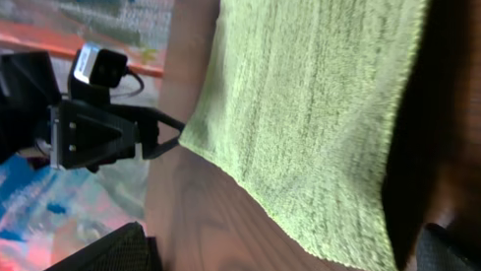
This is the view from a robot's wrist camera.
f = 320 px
Input: I need to line up with the lime-green cloth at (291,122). How far sideways?
Output: Right: 7 mm
Input: how far do I still have to push forward to be even with the lime-green cloth
[A] 158 mm [B] 93 mm
Output: B
